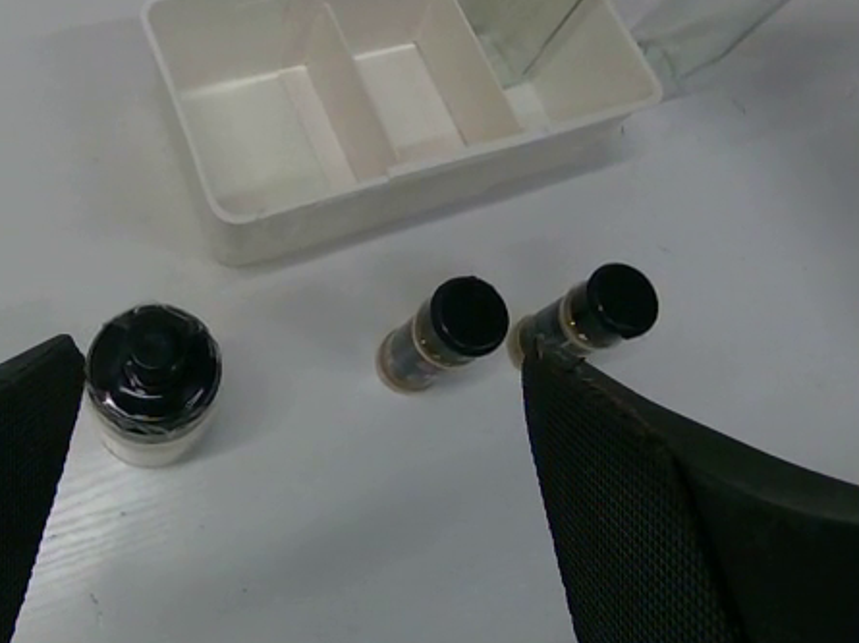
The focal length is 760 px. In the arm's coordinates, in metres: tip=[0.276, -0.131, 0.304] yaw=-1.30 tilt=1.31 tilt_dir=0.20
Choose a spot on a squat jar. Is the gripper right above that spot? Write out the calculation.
Squat jar: at (153, 381)
Where the gripper would land: (195, 504)
Gap right in the picture ≈ -0.028 m
Gap up in the picture ≈ 0.036 m
Picture right, in the arm's axes = (cos(yaw), sin(yaw)) = (cos(-1.30), sin(-1.30)) = (0.267, -0.964)
Picture up, in the arm's axes = (-sin(yaw), cos(yaw)) = (0.964, 0.267)
Move = gap right · picture right + gap up · picture up = -0.028 · (0.267, -0.964) + 0.036 · (0.964, 0.267) = (0.027, 0.037) m
New position = tip + move = (0.276, -0.131) + (0.027, 0.037) = (0.303, -0.094) m
Distance to move = √(0.027² + 0.037²) = 0.046 m
Lined up (within 0.02 m)? 0.046 ≥ 0.02, so no
